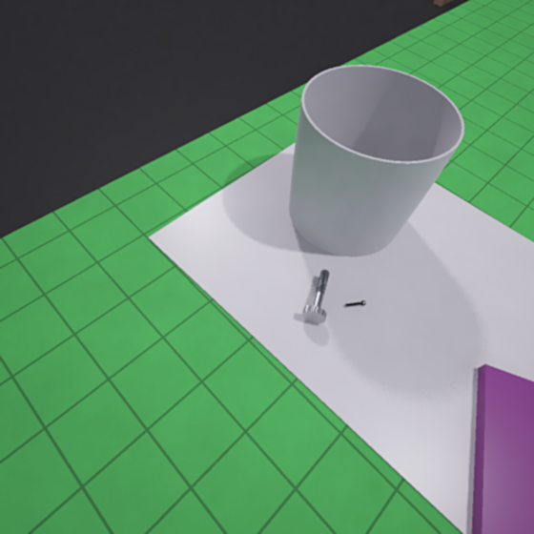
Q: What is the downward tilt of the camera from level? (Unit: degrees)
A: 56 deg
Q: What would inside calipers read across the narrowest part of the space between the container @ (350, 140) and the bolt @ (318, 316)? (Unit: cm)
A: 3 cm
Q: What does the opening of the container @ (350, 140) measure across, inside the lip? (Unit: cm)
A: 12 cm
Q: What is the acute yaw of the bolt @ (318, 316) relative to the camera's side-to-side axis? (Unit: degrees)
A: 73 deg
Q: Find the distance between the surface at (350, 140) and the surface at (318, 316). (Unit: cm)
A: 19 cm
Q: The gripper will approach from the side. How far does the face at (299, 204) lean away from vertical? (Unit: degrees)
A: 4 deg
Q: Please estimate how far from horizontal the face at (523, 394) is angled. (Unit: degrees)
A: 0 deg
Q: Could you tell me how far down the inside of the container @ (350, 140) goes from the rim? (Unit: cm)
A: 11 cm
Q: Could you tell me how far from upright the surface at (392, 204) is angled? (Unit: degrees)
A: 2 deg
